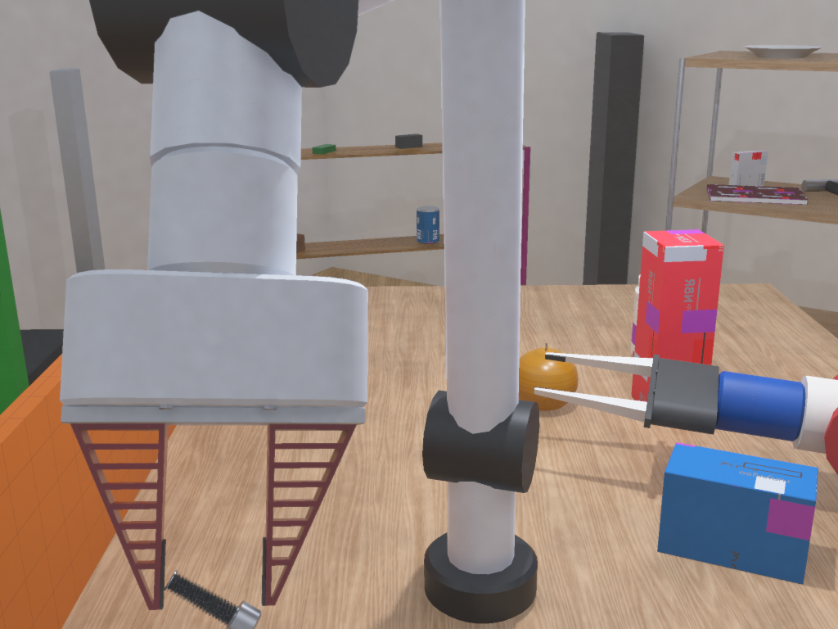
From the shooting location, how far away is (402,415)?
3.539 ft

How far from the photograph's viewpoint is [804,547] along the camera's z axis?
752mm

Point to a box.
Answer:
(738,511)

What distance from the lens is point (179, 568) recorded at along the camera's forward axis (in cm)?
79.2

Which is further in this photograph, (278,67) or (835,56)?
(835,56)

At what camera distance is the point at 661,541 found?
0.805 meters

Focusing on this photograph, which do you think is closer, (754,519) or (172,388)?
(172,388)

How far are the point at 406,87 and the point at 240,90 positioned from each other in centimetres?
410.9

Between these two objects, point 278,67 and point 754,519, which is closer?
point 278,67

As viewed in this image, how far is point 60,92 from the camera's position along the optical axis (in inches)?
95.07

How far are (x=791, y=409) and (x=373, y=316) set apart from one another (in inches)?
27.99

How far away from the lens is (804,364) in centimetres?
122.0

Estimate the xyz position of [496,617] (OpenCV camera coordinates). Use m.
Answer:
(0.061, 0.238, 0.714)

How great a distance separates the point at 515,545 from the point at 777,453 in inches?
15.01

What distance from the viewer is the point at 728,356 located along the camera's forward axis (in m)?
1.247

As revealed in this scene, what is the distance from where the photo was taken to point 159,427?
30.9 centimetres

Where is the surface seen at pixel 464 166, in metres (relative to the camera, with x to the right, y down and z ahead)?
(0.030, -0.098, 0.605)

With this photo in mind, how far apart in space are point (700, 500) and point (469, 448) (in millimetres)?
233
